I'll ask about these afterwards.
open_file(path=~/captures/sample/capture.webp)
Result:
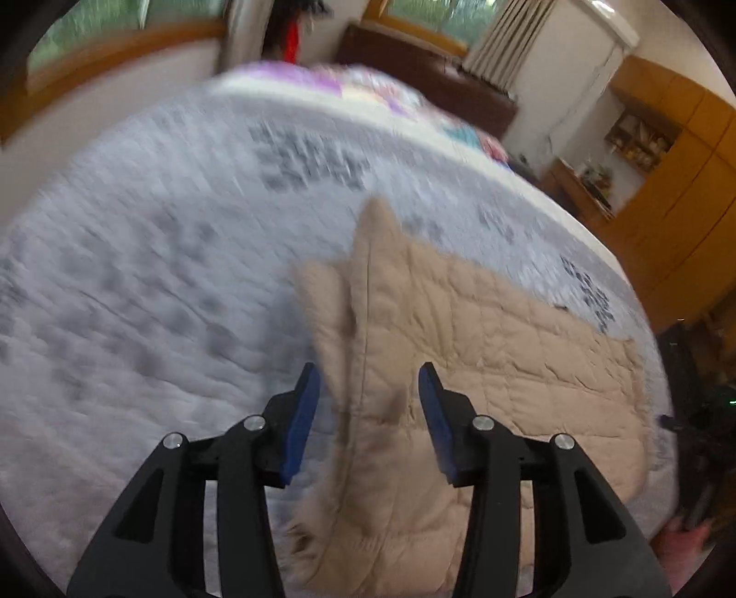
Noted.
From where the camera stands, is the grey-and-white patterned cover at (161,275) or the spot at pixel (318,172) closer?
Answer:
the grey-and-white patterned cover at (161,275)
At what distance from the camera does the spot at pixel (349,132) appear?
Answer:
about 420 mm
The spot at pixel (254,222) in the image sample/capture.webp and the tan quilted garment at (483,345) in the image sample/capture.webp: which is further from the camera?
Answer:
the spot at pixel (254,222) in the image sample/capture.webp
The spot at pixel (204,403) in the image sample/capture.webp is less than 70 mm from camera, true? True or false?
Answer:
false
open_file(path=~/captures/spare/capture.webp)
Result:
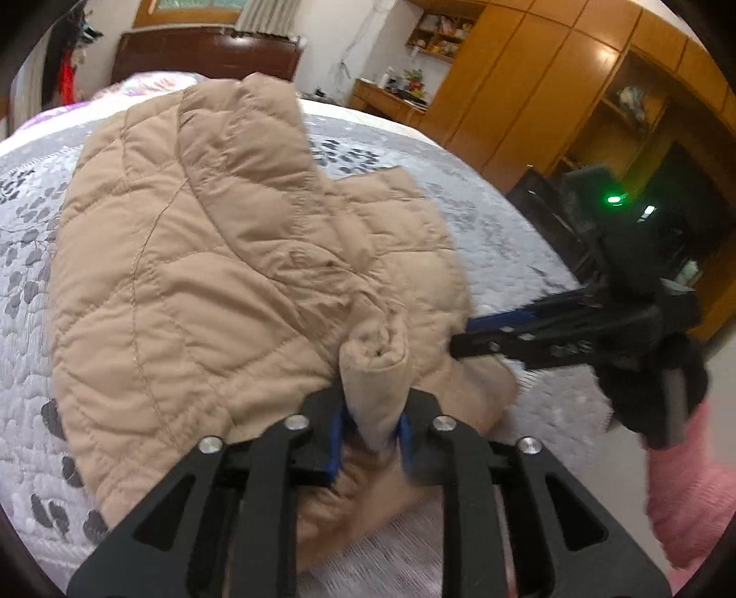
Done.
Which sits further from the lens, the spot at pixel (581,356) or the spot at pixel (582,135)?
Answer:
the spot at pixel (582,135)
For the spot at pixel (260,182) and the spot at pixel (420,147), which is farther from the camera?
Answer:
the spot at pixel (420,147)
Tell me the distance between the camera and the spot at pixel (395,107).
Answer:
about 2040 mm
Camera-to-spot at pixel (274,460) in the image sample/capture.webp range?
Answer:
about 65 mm
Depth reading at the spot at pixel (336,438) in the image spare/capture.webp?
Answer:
about 77 mm
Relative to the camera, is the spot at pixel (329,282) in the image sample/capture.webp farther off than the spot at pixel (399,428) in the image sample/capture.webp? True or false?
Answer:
true
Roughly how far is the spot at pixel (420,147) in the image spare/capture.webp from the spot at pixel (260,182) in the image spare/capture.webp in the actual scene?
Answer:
about 615 mm
